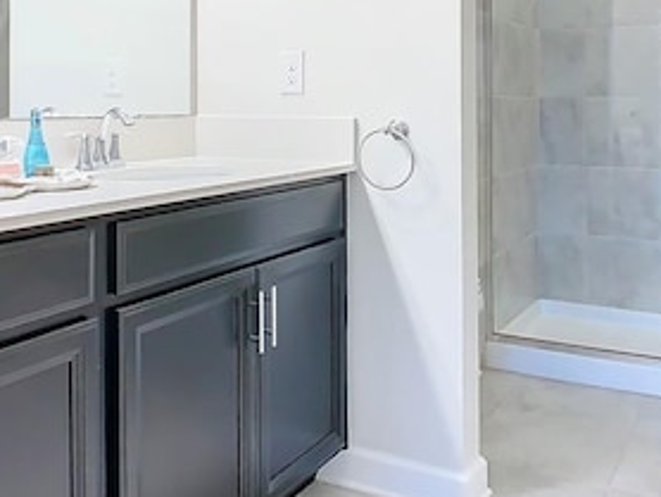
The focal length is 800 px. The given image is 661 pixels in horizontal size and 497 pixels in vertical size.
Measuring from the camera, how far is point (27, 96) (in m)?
1.83

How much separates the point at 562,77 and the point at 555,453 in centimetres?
177

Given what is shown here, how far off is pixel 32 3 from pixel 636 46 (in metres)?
2.56

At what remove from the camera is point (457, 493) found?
6.82ft

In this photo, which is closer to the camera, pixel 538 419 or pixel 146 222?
pixel 146 222

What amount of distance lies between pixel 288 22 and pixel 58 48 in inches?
24.3

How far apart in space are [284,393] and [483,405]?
3.71 ft

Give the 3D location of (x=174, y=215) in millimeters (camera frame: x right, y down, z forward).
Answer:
(-291, -66, 1481)

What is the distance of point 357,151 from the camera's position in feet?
6.85

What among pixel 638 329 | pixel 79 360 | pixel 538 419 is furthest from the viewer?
pixel 638 329

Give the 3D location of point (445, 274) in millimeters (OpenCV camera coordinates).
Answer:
(285, 56, 2032)

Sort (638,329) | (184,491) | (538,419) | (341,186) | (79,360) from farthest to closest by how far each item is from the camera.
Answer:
(638,329), (538,419), (341,186), (184,491), (79,360)

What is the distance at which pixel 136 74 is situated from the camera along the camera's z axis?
2131 millimetres

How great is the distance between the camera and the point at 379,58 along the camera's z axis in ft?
6.61

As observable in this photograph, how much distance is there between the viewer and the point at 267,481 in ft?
6.06

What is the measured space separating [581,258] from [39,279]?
2.86 meters

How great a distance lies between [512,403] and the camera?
2.84 m

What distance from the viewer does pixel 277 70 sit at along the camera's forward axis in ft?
7.10

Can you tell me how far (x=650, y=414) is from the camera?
275cm

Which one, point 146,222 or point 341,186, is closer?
point 146,222

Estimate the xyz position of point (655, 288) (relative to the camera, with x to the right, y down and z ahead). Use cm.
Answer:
(137, 15, 349)

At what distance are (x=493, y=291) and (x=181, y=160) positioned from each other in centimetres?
150

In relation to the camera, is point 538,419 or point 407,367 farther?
point 538,419
